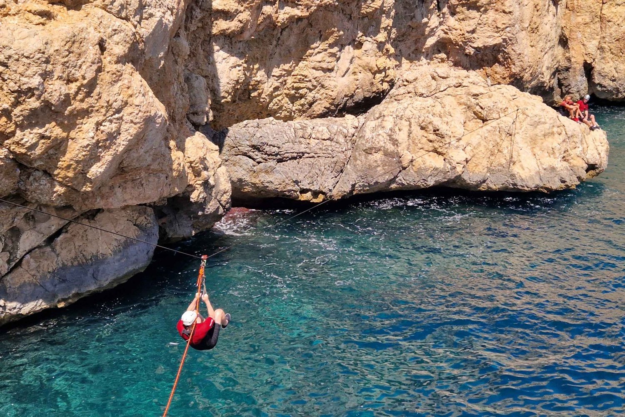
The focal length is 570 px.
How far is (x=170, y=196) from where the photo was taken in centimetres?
1280

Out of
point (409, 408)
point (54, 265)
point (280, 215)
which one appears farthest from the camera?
point (280, 215)

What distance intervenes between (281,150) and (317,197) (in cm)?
180

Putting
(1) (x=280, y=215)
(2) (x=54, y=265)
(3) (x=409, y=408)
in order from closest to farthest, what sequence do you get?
(3) (x=409, y=408) < (2) (x=54, y=265) < (1) (x=280, y=215)

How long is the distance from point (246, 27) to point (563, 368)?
35.8 ft

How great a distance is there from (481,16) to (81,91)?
14.0 metres

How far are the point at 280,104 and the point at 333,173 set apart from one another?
267cm

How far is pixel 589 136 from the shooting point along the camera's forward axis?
1816cm

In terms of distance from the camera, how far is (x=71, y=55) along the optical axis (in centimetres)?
934

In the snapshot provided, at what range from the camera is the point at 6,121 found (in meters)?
9.20

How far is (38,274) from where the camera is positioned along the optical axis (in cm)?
1142

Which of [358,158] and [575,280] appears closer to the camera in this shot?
[575,280]

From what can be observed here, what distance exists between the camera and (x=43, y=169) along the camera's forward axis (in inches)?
400

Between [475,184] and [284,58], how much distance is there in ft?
22.6

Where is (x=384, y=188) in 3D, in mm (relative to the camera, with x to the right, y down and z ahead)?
(2203, -626, 17359)

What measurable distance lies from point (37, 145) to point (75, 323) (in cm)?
402

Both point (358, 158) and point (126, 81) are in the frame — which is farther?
point (358, 158)

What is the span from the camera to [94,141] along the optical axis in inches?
397

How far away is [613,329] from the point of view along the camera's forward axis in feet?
36.2

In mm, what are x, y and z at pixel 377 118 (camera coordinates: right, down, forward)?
(2019, -2773, 17531)

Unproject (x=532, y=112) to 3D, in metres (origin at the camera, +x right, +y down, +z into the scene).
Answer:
(6.74, -2.93, 17.33)

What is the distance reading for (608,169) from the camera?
64.7 ft

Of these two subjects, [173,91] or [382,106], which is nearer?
[173,91]
